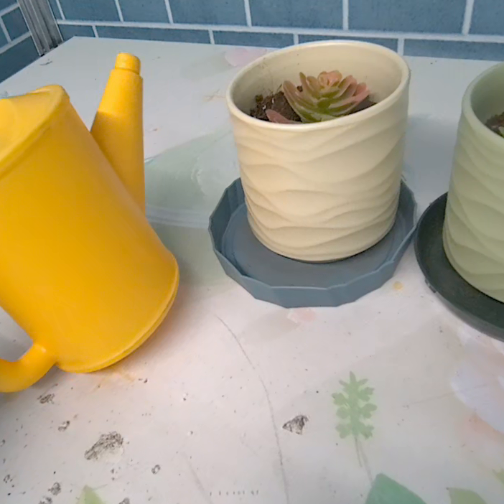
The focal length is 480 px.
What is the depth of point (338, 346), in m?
0.282
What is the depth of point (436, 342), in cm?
27.2
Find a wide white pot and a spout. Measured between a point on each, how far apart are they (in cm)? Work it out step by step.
Wide white pot: at (322, 171), depth ≈ 26.9 cm
Spout: at (115, 129), depth ≈ 27.1 cm
Offset across the image ≈ 11.7 cm
Depth offset = 27.1 - 26.9 = 0.2 cm
Distance = √(offset across the image² + depth offset²) = √(11.7² + 0.2²) = 11.7 cm
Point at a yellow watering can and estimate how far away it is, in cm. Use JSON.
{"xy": [24, 201], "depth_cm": 21.5}
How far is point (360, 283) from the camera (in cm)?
29.3
